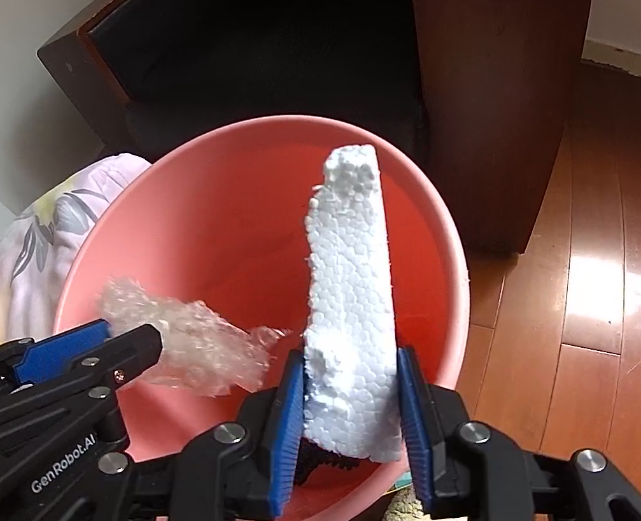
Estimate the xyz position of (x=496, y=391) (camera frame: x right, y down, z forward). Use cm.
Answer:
(27.9, 21.2, 56.0)

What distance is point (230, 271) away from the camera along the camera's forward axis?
1.033 ft

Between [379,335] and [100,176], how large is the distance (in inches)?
12.03

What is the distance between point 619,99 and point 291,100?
0.930 metres

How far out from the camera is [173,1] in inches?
25.28

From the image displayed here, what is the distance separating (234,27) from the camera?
675mm

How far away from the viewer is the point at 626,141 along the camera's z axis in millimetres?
709

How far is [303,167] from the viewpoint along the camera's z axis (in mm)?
237

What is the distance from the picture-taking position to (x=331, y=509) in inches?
4.36

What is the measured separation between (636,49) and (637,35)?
1.96 inches

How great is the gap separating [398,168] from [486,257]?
562 millimetres

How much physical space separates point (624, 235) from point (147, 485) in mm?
845

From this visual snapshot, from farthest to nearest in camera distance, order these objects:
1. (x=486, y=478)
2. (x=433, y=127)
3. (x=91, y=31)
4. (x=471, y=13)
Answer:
(x=91, y=31) > (x=433, y=127) > (x=471, y=13) > (x=486, y=478)

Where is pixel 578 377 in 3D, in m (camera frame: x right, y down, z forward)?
(0.423, 0.196, 0.525)

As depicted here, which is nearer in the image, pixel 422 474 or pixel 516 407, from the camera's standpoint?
pixel 422 474

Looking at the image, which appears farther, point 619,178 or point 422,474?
point 619,178

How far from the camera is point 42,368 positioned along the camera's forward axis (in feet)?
0.430

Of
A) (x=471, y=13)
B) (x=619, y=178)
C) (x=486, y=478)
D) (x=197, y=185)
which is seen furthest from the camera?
(x=619, y=178)

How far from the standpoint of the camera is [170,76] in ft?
2.073

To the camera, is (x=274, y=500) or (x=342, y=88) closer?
(x=274, y=500)

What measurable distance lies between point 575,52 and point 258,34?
0.539m

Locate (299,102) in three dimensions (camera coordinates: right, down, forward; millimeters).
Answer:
(-30, -209, 492)

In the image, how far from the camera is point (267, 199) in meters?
0.269
